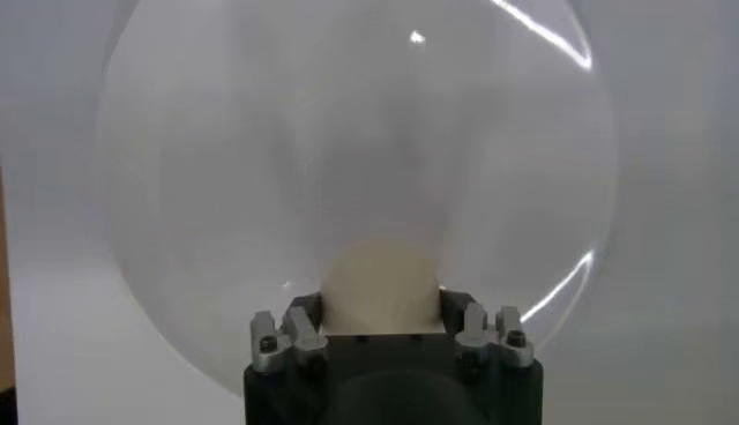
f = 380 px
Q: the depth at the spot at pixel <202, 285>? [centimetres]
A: 24.0 centimetres or so.
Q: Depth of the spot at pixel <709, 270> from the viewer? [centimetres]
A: About 27.6 centimetres.
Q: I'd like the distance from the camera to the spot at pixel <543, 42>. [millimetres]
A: Roughly 245 millimetres from the viewpoint.
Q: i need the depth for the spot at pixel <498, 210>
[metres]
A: It's about 0.257 metres away.
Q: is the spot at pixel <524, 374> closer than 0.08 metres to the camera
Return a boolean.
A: false
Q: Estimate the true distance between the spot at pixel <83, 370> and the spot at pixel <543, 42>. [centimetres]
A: Looks like 36.4 centimetres.
